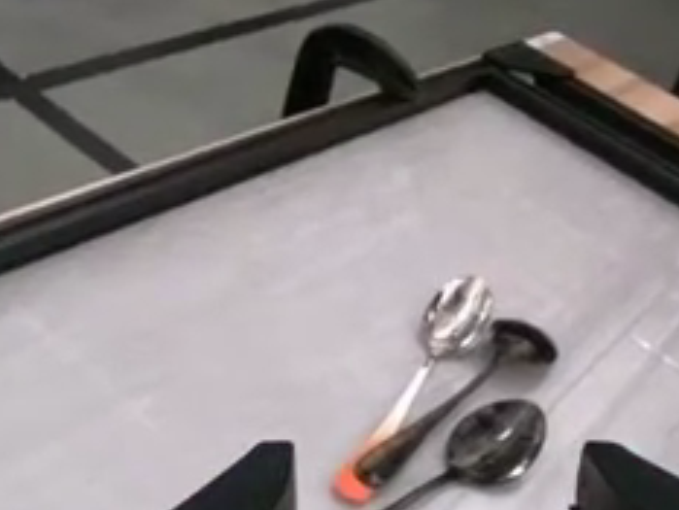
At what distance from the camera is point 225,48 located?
2.60 m

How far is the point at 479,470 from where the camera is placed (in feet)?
1.41

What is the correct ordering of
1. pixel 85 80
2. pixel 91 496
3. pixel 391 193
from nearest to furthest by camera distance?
1. pixel 91 496
2. pixel 391 193
3. pixel 85 80

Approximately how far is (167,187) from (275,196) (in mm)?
68

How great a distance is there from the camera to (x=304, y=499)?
402mm

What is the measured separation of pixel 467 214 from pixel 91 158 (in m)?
1.57

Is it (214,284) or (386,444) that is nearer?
(386,444)

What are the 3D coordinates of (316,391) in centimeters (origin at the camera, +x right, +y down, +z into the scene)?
(-1.1, 6.7, 45.6)

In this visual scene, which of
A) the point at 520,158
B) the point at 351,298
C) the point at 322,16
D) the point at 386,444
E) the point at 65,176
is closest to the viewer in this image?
the point at 386,444

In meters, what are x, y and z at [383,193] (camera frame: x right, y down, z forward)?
(0.028, -0.038, 0.611)

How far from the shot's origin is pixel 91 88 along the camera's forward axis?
7.467 ft

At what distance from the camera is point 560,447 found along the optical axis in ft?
1.52

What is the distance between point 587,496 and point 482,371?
39.9 cm

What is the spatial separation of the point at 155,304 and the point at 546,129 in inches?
15.15

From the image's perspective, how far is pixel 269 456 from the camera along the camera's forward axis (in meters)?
0.10

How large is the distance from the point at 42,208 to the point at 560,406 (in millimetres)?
291

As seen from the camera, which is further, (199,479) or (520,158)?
(520,158)

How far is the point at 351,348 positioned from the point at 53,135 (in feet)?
5.73

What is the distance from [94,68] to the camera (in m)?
2.35

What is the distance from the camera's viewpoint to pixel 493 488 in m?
0.43

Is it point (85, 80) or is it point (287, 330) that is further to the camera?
point (85, 80)

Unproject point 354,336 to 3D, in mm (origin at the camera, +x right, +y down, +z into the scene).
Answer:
(8, 43, 495)

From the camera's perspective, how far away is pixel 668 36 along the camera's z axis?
11.265 ft
